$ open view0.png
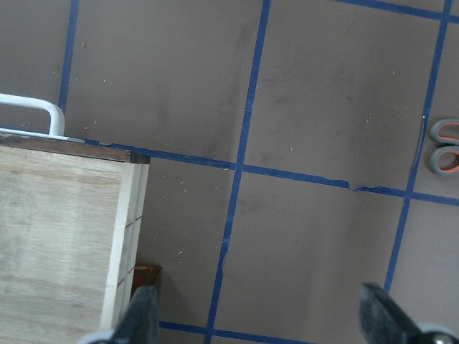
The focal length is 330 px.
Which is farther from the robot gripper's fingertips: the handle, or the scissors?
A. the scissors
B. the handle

A

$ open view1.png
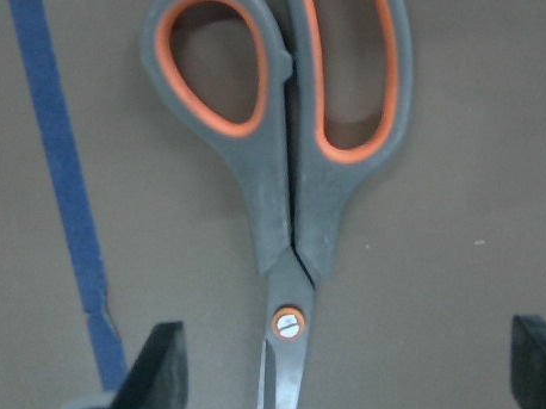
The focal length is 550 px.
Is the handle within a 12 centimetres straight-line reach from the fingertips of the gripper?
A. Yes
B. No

A

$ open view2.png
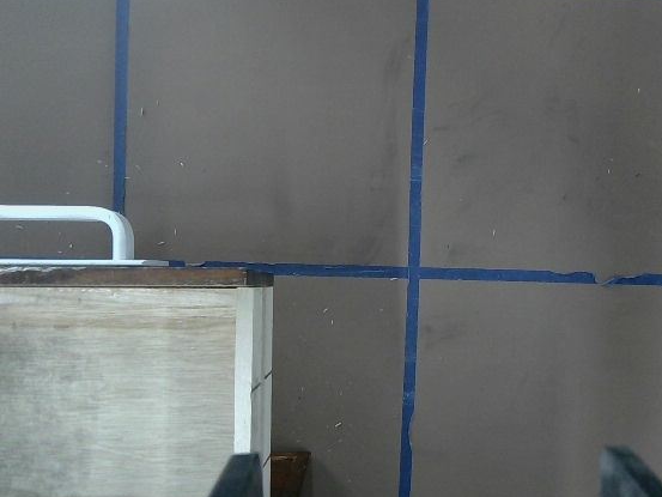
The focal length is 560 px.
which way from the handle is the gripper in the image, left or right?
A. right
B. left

A

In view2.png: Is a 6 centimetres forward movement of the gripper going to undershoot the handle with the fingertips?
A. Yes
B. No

A

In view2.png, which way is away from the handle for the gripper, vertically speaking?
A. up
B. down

B

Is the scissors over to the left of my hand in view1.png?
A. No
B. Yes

B

